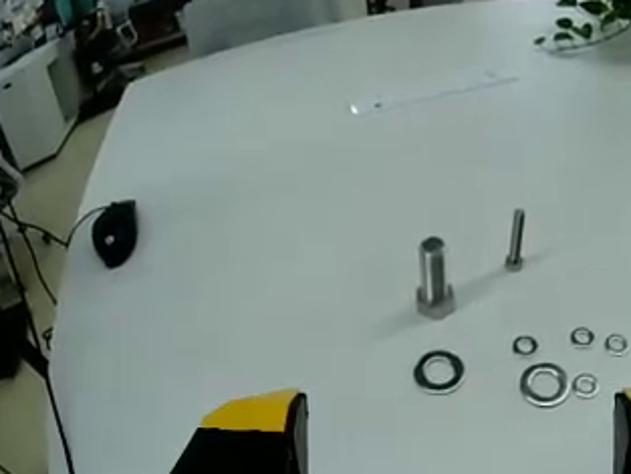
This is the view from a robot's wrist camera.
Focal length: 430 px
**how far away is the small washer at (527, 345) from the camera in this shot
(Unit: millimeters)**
283 mm

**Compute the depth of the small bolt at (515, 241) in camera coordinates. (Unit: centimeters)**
33.0 cm

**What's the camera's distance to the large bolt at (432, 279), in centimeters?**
30.3 cm

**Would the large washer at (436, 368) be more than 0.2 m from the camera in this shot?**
yes

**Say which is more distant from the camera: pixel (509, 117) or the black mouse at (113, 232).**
pixel (509, 117)

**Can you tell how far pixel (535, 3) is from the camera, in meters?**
1.088 m

